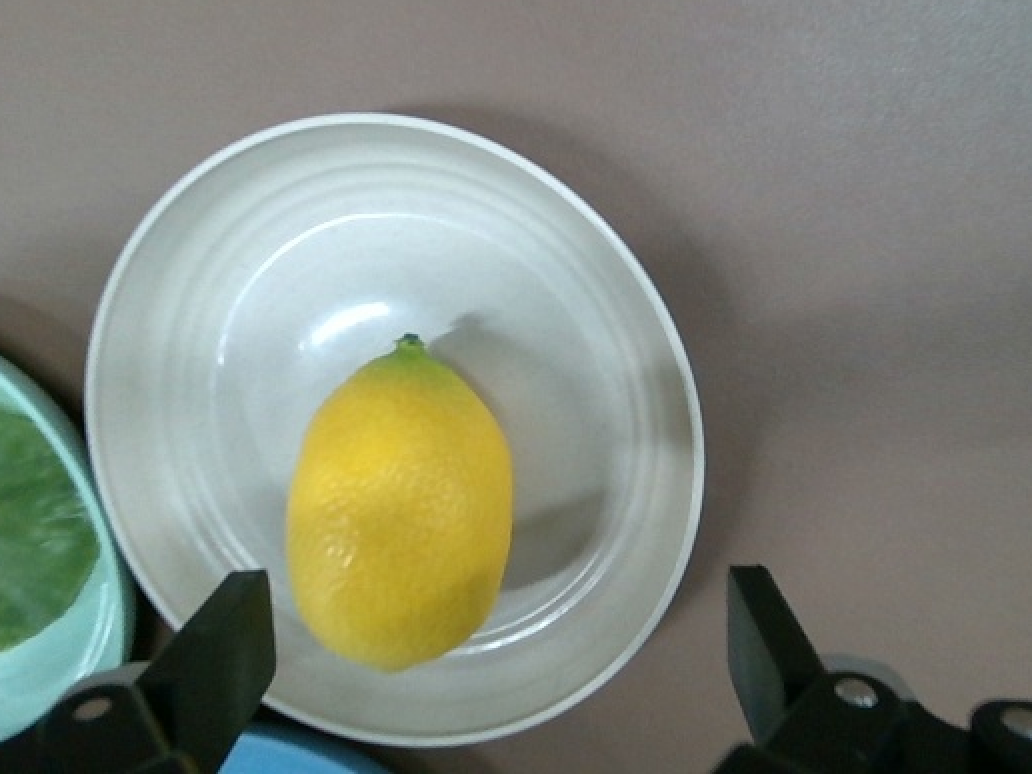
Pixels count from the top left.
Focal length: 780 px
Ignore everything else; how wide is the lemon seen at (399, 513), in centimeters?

Best guess: 6.0 cm.

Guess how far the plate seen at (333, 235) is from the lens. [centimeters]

Somewhere near 24.2 cm.

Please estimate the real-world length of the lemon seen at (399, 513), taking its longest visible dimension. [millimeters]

Around 89 mm, longest side.

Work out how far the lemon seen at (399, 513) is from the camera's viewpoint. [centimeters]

That's 19.4 cm.

